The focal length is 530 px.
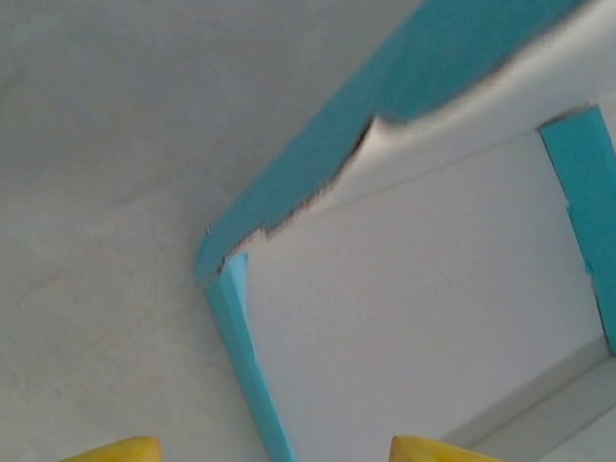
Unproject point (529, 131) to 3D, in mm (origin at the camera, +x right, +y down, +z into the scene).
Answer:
(112, -50, 279)

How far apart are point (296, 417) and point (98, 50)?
0.159 metres

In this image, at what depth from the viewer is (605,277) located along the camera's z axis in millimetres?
284

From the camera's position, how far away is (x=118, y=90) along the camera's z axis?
191 mm

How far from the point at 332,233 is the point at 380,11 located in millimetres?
104

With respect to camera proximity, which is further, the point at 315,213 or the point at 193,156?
the point at 315,213

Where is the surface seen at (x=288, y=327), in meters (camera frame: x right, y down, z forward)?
(-0.008, 0.039, 0.211)

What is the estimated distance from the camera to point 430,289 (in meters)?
0.243

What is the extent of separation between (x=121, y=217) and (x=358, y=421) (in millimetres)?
129

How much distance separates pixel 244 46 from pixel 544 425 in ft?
0.761

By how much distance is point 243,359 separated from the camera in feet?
0.602

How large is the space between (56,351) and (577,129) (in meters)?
0.254

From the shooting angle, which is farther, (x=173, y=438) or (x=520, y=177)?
(x=520, y=177)

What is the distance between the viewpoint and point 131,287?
186mm

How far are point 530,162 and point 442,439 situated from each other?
0.145 metres

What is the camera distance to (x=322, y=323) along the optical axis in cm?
21.8

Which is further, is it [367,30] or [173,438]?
[367,30]

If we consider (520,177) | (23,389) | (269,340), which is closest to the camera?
(23,389)

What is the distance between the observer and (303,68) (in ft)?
0.738

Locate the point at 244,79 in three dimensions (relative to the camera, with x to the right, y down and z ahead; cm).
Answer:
(-2.6, -6.0, 21.3)

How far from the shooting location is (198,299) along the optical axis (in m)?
0.197

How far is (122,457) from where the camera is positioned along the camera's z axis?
0.252 feet

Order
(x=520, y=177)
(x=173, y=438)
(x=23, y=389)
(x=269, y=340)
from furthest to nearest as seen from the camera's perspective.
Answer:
(x=520, y=177) > (x=269, y=340) > (x=173, y=438) > (x=23, y=389)
